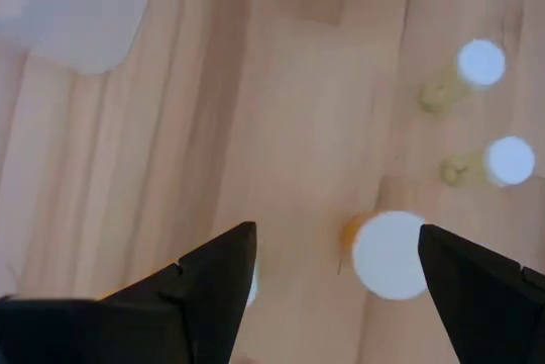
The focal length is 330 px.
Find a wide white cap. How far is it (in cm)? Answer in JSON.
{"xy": [510, 158], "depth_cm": 18.0}
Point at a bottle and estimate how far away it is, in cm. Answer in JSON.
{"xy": [469, 75], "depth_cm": 18.1}
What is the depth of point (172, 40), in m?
0.228
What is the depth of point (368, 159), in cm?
23.7
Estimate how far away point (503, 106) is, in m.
0.249
